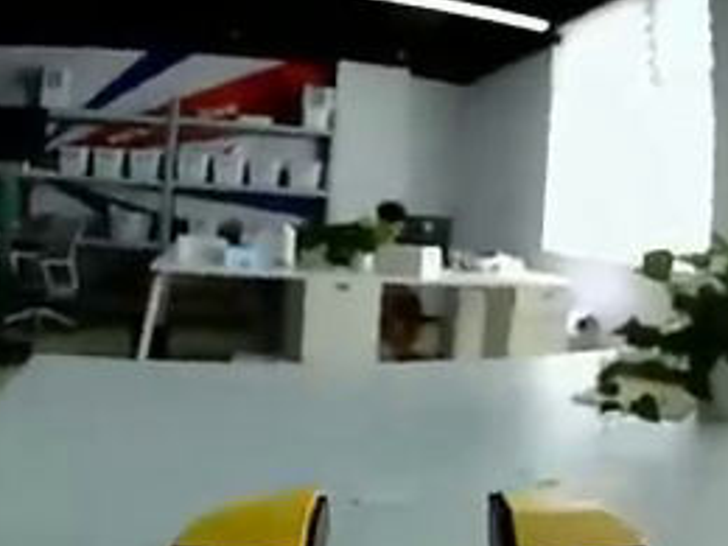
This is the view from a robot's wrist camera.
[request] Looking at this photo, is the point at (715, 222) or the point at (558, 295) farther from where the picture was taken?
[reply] the point at (558, 295)
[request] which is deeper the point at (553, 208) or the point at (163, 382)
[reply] the point at (553, 208)
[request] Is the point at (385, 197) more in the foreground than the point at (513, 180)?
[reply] no
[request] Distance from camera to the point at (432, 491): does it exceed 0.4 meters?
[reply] yes
